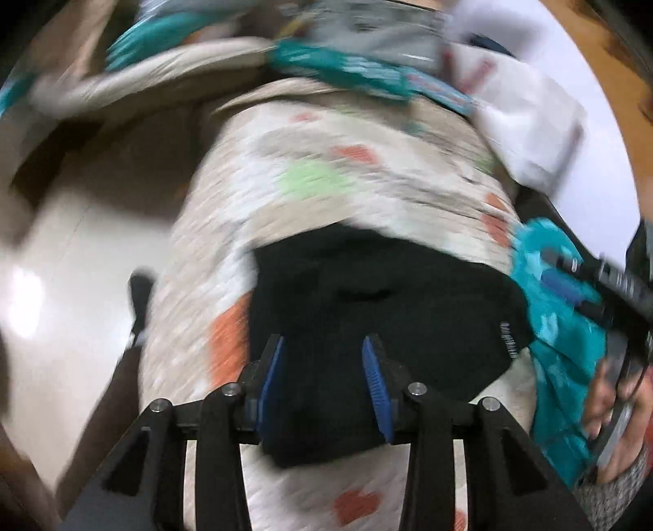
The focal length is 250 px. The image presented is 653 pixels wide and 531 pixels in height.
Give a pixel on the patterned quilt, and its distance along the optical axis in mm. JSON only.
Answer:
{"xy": [327, 179], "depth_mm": 320}

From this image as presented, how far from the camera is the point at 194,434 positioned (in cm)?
6.2

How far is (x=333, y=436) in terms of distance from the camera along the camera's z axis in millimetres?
159

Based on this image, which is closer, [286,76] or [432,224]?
[432,224]

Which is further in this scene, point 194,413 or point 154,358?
point 154,358

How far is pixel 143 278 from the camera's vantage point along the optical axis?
0.435 m

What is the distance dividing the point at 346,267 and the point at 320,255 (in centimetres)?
2.8

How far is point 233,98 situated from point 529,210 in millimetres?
787

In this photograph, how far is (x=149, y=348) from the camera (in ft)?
0.666

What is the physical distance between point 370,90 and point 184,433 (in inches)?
23.51

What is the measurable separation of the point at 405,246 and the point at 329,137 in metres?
0.236

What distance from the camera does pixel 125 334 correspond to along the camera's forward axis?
421 mm

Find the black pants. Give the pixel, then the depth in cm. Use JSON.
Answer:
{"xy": [380, 302], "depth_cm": 22.9}

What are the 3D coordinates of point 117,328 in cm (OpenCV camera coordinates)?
(-48.0, 12.2, 41.9)

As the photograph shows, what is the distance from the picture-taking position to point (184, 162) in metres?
0.706

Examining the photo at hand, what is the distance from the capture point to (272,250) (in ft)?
0.772

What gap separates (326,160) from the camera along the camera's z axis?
33.8cm

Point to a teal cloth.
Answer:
[559,326]

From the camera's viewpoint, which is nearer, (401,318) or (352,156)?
(401,318)

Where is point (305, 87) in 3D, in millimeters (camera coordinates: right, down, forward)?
(-41, -382, 408)
